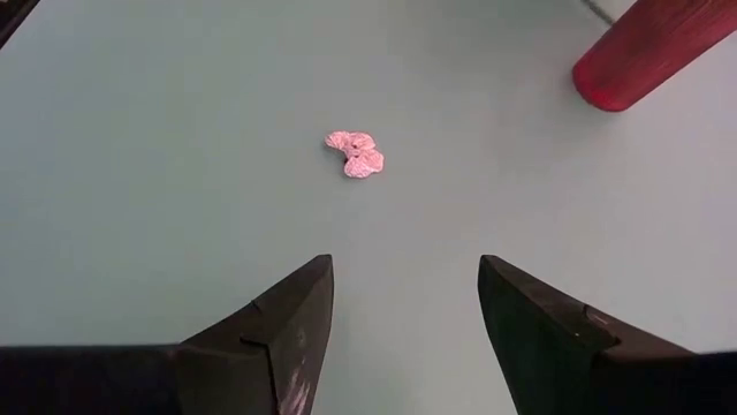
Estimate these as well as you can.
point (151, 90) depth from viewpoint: 22.1 centimeters
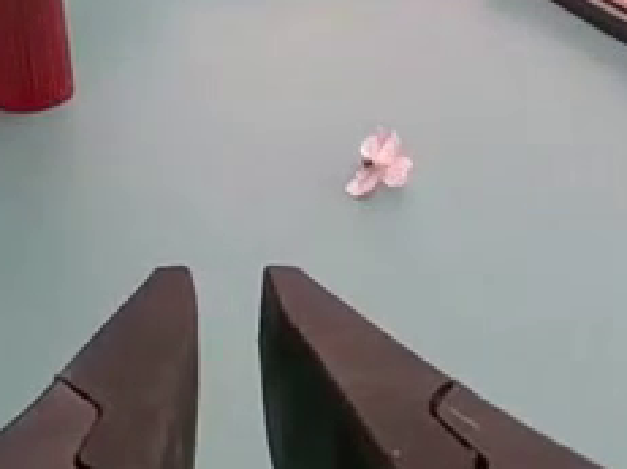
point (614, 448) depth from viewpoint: 30.8 centimeters
